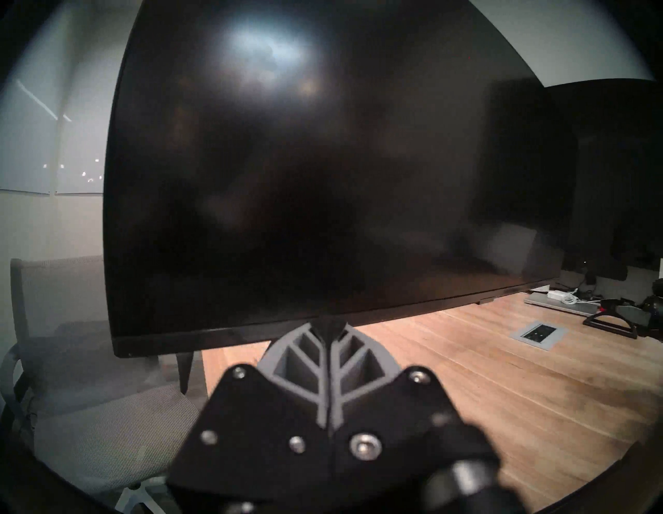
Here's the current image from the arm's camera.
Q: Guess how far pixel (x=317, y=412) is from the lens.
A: ~7.3 centimetres.
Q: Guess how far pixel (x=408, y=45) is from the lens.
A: ~18.4 centimetres.
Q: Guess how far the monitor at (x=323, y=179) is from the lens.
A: ~16.8 centimetres.
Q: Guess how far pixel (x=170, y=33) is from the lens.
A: ~10.9 centimetres.
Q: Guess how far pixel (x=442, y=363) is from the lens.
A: ~55.3 centimetres.
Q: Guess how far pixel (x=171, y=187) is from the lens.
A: ~12.6 centimetres.
